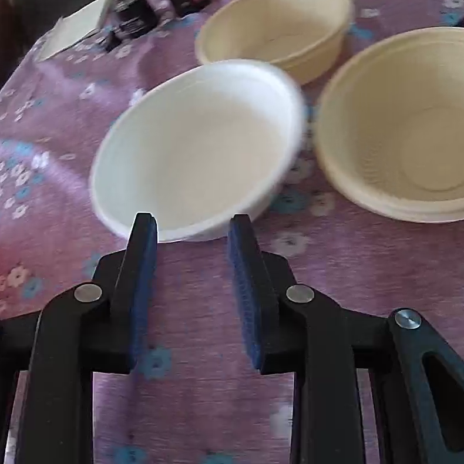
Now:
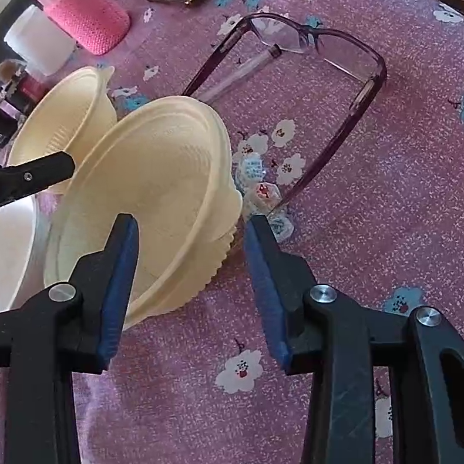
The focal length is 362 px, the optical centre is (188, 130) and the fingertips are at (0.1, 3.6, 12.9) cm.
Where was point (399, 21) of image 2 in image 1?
out of view
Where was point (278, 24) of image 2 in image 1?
out of view
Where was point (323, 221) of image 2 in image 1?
out of view
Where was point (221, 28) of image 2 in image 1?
[445, 2]
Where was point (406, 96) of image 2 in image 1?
out of view
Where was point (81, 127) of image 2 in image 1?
[333, 32]
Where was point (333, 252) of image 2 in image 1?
out of view
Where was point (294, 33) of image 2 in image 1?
out of view
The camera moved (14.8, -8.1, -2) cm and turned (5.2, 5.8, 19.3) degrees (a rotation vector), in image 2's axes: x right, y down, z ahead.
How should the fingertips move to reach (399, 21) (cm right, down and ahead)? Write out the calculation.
Match in image 1: out of view, so can't triangulate
Depth ≈ 18.5 cm
Right of the camera ≈ 12.8 cm
Down from the camera ≈ -6.6 cm
Offset = (right, down, depth) - fingertips = (12.8, -6.6, 18.5) - (0.1, 3.6, 12.9) = (12.7, -10.2, 5.6) cm
Between the fingers? no
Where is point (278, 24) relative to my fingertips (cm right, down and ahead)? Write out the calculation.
Match in image 1: out of view, so can't triangulate
Depth ≈ 25.8 cm
Right of the camera ≈ 6.8 cm
Down from the camera ≈ -7.9 cm
Offset = (right, down, depth) - fingertips = (6.8, -7.9, 25.8) - (0.1, 3.6, 12.9) = (6.7, -11.5, 12.9) cm
Between the fingers? no
